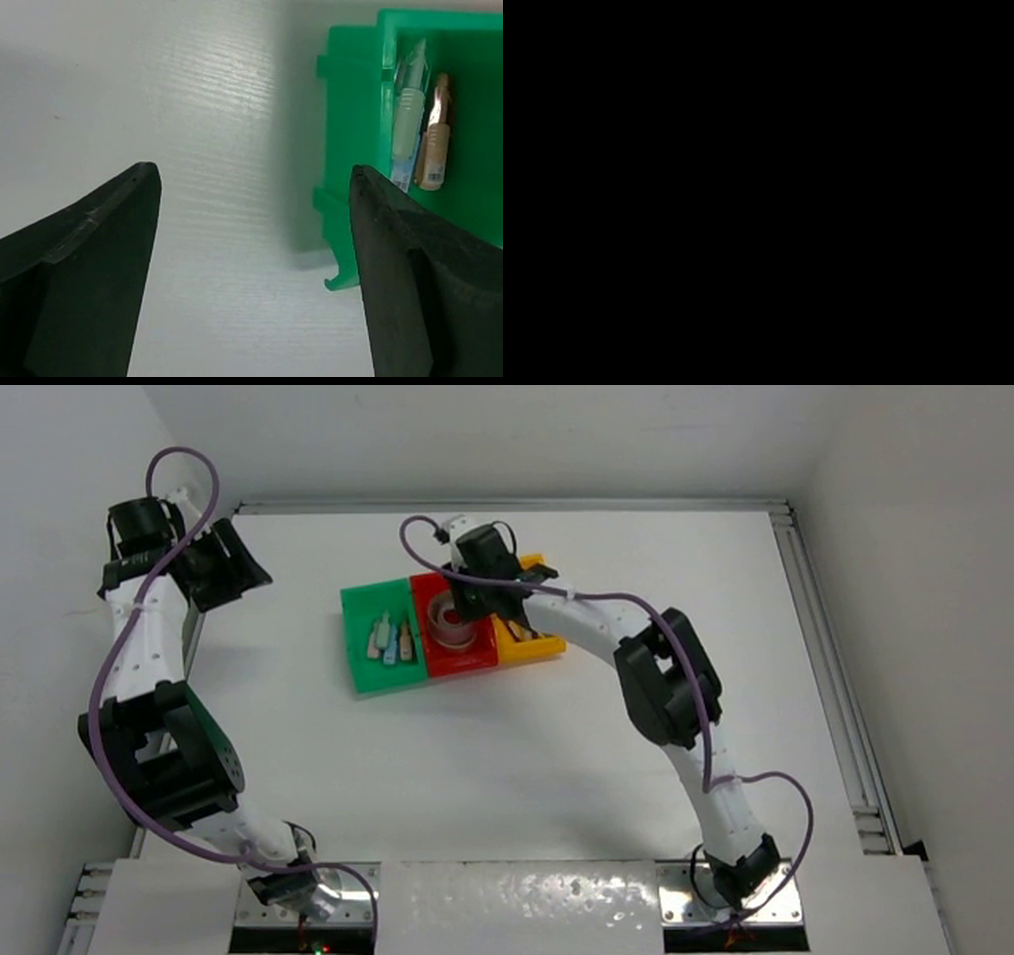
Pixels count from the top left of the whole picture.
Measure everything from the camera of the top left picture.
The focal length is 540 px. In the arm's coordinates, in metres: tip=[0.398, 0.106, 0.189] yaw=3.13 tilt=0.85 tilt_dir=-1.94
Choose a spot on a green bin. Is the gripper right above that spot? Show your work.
Green bin: pixel (477, 52)
Spot straight below the gripper: (149, 114)
Gap right in the image: about 0.209 m
Gap up in the image: about 0.035 m
Image right, in the arm's axes = (cos(yaw), sin(yaw)) = (cos(3.13), sin(3.13)) = (-1.000, 0.012)
Image up, in the arm's axes = (-sin(yaw), cos(yaw)) = (-0.012, -1.000)
Move = gap right * image right + gap up * image up = 0.209 * (-1.000, 0.012) + 0.035 * (-0.012, -1.000) = (-0.209, -0.032) m
Goal = tip + move = (0.398, 0.106) + (-0.209, -0.032) = (0.189, 0.074) m
Length of the move = sqrt((-0.209)^2 + (-0.032)^2) = 0.211 m
Lined up (within 0.02 m)? 0.211 >= 0.02, so no
